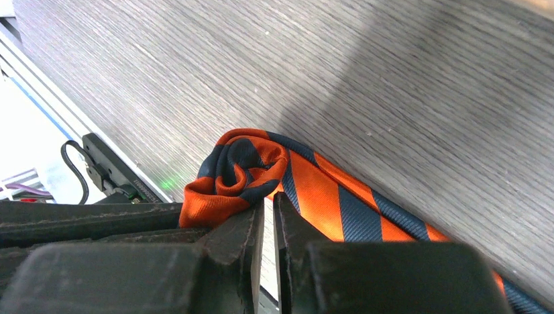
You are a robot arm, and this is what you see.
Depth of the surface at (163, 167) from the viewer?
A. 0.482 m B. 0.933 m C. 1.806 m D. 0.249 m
D
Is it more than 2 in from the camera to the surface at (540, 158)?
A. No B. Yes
B
